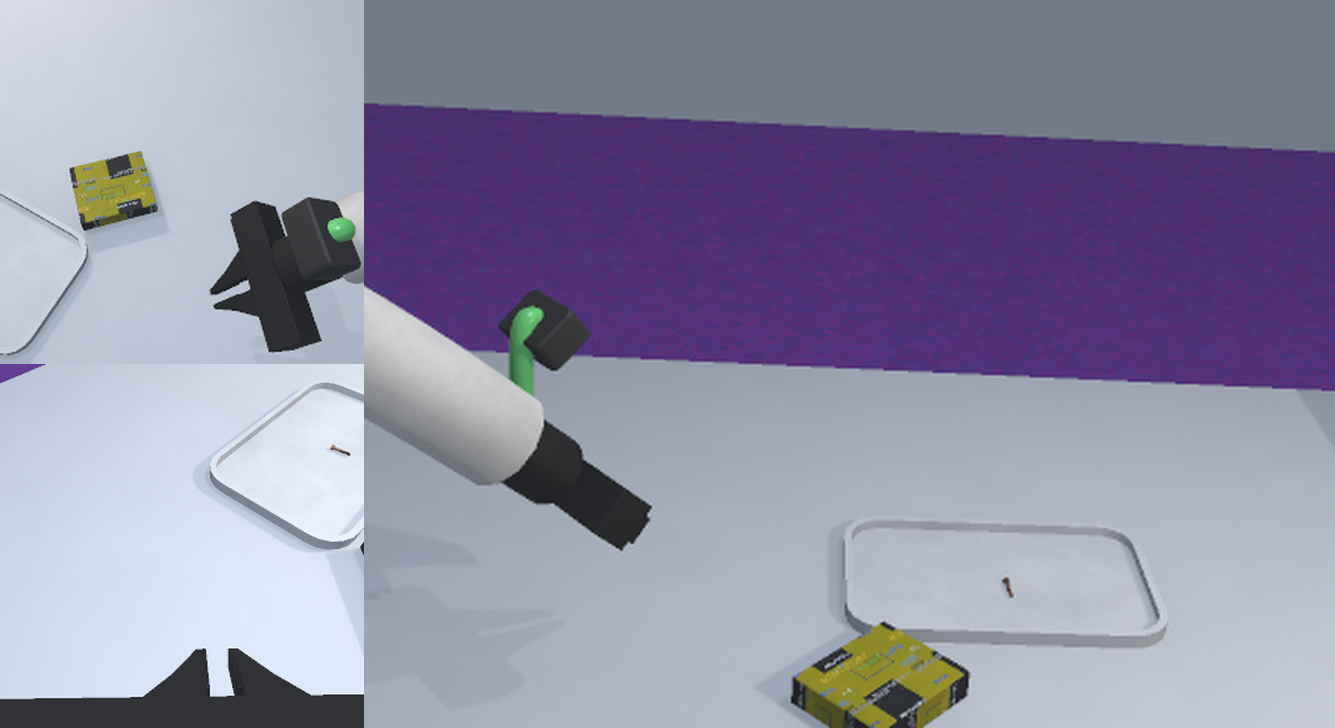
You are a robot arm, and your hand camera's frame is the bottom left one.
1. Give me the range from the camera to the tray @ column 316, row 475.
Approximately 0.308 meters
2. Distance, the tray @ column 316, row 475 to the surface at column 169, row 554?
Approximately 0.159 meters
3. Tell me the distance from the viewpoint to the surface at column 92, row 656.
Approximately 0.217 meters
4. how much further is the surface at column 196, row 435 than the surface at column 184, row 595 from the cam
Approximately 0.112 meters
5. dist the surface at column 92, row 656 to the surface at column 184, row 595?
Approximately 0.073 meters
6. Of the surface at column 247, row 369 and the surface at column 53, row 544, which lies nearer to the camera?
The surface at column 53, row 544
